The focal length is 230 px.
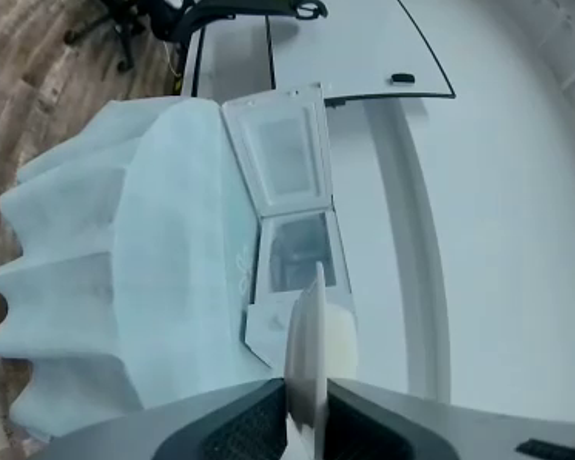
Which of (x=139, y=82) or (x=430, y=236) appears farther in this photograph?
(x=139, y=82)

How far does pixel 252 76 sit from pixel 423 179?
4.259 feet

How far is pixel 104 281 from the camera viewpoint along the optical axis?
19.8cm

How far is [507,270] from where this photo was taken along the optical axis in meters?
0.861

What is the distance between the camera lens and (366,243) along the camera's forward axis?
115.9 cm

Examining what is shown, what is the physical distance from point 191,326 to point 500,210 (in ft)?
4.604

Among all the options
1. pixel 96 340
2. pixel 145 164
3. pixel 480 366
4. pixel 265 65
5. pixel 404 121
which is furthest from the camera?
pixel 265 65

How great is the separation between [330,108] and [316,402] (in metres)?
1.554

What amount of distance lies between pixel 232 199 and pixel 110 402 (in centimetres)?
48.0

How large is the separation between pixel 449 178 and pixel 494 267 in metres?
0.496

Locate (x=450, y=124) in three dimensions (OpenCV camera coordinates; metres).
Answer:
(0.884, -0.616, 1.093)

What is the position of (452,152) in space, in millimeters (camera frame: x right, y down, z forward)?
(850, -436, 1054)

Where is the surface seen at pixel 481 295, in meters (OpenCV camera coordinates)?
(0.914, 0.280, 0.861)

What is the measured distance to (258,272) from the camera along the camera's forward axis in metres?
0.626

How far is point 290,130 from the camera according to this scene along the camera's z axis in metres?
0.603

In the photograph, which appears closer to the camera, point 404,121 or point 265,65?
point 404,121

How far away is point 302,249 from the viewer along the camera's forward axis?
0.760 metres

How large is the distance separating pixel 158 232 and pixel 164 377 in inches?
7.16

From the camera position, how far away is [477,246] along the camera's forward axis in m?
0.922

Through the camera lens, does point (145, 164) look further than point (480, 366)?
No

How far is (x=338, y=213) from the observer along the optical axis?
1.216m

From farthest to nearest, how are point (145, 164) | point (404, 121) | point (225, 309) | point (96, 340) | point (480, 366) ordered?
point (404, 121) > point (480, 366) > point (225, 309) > point (145, 164) > point (96, 340)

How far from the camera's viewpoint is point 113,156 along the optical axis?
25.9 cm
